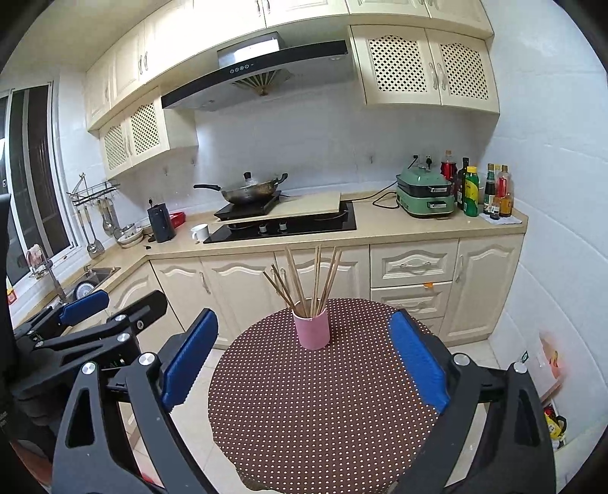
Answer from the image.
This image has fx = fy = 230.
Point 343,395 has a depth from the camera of 40 centimetres.
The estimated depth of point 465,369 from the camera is 6 centimetres.
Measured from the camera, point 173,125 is 110 centimetres away.
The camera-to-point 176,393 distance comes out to 7 centimetres.
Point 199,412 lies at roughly 98 centimetres from the camera.
